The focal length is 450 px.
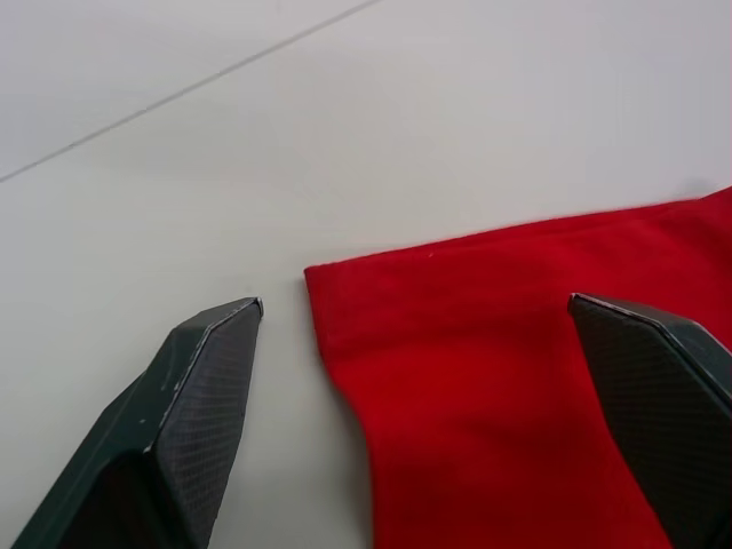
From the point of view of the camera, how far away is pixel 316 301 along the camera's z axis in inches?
4.19

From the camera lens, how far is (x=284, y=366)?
9.9 cm

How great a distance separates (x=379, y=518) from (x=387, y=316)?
0.136 ft

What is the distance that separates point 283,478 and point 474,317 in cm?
5.4

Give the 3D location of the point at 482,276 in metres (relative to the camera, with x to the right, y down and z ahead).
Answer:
(0.028, 0.001, 0.110)

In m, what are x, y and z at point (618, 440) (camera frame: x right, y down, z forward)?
(0.045, 0.030, 0.079)

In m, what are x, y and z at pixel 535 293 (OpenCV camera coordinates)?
(0.041, 0.005, 0.108)

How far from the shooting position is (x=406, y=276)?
0.109 m

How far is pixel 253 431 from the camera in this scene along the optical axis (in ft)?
0.304

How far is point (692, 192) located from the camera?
125 mm

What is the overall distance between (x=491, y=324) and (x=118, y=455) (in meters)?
0.078

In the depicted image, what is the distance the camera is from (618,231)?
0.119m

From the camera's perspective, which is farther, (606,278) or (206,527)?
(606,278)

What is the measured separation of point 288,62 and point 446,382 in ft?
0.377

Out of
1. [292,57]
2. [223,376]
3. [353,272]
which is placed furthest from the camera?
[292,57]

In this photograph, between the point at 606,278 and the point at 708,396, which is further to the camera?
the point at 606,278

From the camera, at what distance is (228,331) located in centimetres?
7.9

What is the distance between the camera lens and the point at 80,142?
13.3 centimetres

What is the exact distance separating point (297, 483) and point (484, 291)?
0.194 ft

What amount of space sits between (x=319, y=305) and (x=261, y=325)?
1.4 cm

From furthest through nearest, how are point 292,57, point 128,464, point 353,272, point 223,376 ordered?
1. point 292,57
2. point 353,272
3. point 223,376
4. point 128,464

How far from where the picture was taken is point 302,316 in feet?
0.344
